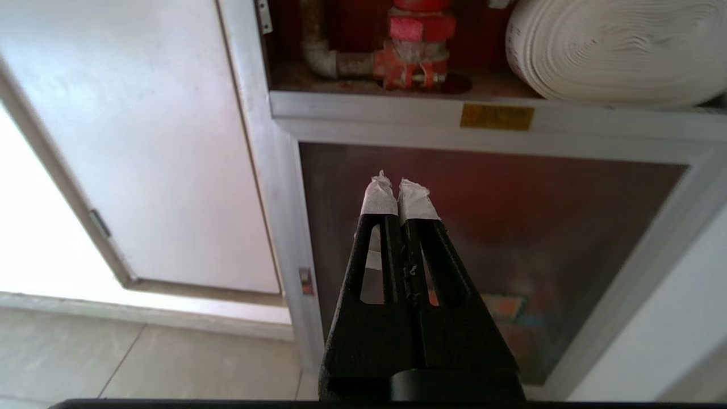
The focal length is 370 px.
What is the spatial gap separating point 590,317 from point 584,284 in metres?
0.103

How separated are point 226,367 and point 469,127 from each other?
113.0 cm

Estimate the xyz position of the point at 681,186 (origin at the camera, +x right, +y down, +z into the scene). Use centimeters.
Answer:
(44.4, -3.1, 52.1)

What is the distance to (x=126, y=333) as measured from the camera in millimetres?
1311

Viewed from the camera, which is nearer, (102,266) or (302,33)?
(302,33)

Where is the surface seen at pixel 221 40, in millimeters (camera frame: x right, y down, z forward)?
(-272, -317, 697)

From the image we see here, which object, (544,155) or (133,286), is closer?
(544,155)

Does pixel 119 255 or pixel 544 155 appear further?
pixel 119 255

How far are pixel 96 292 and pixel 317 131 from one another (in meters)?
1.195

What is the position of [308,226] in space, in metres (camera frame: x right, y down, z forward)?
(-0.104, 0.034, 0.676)

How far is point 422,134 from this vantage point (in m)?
0.526

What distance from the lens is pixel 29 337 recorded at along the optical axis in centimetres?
130.2

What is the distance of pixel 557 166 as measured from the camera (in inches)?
21.01

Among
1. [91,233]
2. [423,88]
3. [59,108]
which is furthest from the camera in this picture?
[91,233]

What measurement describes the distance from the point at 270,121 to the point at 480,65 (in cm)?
34.9

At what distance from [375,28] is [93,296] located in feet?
4.397

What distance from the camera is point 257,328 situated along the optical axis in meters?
1.276

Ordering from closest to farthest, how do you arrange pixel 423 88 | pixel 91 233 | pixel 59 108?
pixel 423 88 < pixel 59 108 < pixel 91 233

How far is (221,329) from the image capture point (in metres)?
1.305

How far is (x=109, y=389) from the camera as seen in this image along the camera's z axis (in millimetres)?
1171

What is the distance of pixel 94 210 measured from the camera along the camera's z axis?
1.057 metres

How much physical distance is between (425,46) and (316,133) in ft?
0.632

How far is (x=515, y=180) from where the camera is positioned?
558 mm
